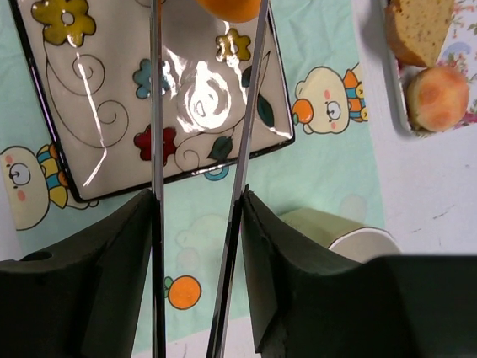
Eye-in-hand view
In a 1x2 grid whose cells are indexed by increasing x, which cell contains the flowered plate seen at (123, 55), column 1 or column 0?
column 0
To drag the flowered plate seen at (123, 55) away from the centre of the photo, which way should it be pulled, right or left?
left
